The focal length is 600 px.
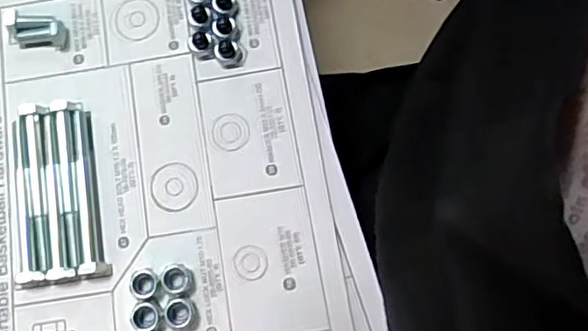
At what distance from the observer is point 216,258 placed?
1.202 feet

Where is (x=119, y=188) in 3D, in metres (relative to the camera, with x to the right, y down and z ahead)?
(-0.112, 0.015, 0.374)

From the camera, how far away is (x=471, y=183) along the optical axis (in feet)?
0.774

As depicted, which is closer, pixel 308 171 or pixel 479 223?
pixel 479 223

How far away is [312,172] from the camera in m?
0.382

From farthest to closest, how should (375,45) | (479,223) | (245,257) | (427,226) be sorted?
(375,45)
(245,257)
(427,226)
(479,223)

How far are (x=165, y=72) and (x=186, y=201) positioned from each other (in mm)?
89

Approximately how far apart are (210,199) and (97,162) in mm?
78

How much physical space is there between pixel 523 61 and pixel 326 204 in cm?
16.6

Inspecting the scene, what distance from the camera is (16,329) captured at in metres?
0.350

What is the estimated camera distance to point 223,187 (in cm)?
37.7

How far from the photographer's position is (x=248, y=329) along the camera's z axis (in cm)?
35.7

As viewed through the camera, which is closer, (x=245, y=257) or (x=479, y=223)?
(x=479, y=223)

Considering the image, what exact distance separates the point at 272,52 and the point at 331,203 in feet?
0.350

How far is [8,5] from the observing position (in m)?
0.396

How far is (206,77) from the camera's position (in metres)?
0.393

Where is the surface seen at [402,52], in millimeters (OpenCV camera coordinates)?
(107, -113, 612)

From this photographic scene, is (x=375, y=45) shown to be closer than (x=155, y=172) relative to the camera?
No

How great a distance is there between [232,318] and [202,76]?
15.6cm

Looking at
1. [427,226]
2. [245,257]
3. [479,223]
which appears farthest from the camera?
[245,257]

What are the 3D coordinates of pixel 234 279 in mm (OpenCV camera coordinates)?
(-37, 69, 364)

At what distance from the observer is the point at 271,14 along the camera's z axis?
0.401 metres

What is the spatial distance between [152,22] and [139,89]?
49 mm
